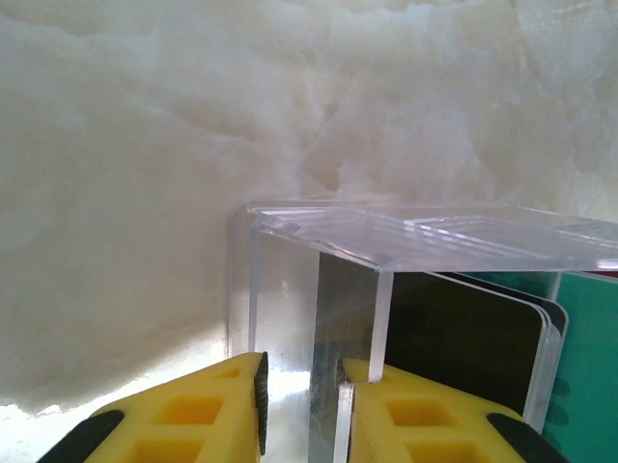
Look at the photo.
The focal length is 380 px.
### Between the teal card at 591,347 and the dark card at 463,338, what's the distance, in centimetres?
3.1

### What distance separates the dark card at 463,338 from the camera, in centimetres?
8.8

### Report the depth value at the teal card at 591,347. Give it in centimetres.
8.9

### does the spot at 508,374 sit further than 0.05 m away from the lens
yes

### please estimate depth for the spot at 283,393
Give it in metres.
0.119

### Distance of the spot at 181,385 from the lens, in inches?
2.9

